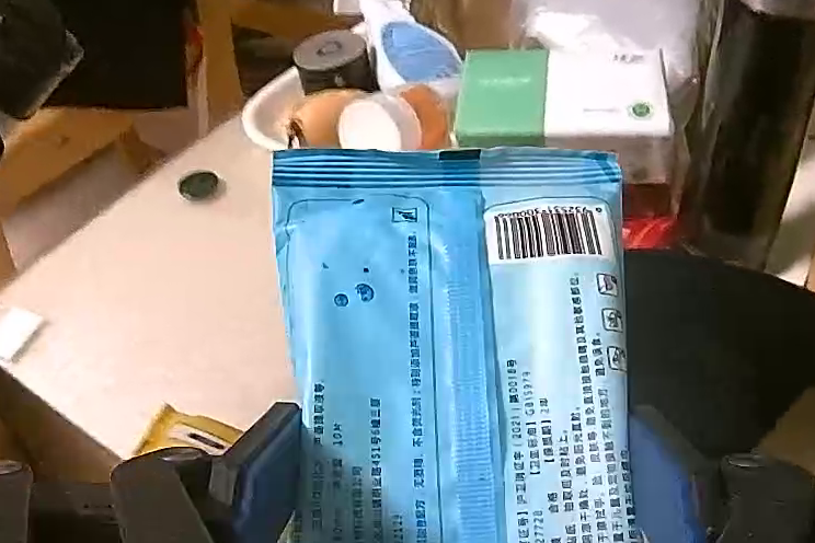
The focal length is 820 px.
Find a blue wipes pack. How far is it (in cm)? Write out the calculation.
Location: (455, 374)
Opposite edges: (301, 410), (630, 405)
Size in pixels = sqrt((630 - 301)^2 + (410 - 405)^2) = 329 px
Real size: about 5.7 cm
Distance from the camera = focal length * real size / size in pixels = 820 * 5.7 / 329 = 14.2 cm
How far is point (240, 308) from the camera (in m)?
0.495
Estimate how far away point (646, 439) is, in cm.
11.9
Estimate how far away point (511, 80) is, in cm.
52.3
